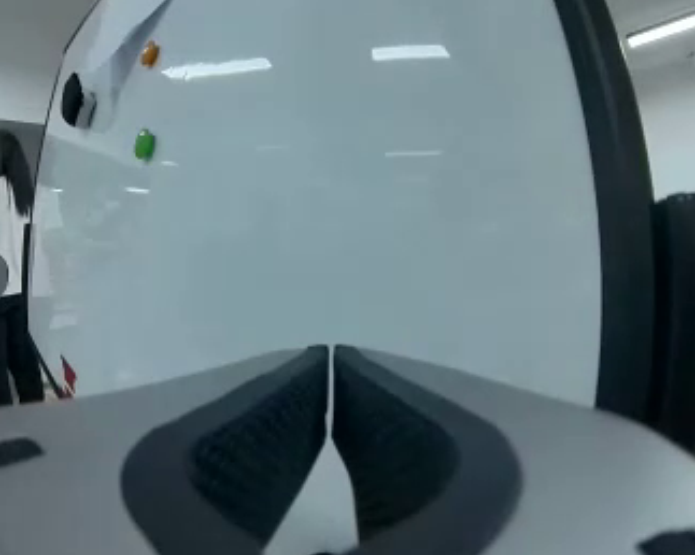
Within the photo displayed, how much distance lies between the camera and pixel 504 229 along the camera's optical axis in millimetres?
118

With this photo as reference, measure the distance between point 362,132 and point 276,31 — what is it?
0.361ft

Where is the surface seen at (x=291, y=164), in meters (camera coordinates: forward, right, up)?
(0.171, -0.031, 0.062)

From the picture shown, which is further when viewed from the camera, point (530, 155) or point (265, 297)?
point (265, 297)

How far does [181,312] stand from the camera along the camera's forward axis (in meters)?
0.24

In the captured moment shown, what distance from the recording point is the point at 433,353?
0.14 metres

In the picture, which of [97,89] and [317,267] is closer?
[317,267]

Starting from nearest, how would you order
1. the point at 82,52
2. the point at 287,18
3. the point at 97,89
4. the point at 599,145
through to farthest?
the point at 599,145 < the point at 287,18 < the point at 97,89 < the point at 82,52

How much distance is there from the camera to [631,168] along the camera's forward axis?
91 millimetres

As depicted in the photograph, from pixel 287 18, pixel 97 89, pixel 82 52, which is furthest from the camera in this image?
pixel 82 52

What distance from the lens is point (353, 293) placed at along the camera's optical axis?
15.6 cm

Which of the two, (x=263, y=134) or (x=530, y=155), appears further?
(x=263, y=134)

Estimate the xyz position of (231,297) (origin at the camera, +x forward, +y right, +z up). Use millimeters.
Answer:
(204, -73, -15)

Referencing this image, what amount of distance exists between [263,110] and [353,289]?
125 mm

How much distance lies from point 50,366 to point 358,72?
81.6cm

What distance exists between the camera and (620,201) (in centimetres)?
9.5

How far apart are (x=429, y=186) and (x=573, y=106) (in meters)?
0.07

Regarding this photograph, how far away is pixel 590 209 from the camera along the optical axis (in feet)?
0.33

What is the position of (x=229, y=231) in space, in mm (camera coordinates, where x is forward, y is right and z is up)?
(202, -77, 28)

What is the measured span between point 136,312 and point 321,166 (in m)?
0.24

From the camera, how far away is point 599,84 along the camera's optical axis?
0.297ft

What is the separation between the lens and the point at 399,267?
0.14 m

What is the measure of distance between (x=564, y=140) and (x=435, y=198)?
2.20 inches
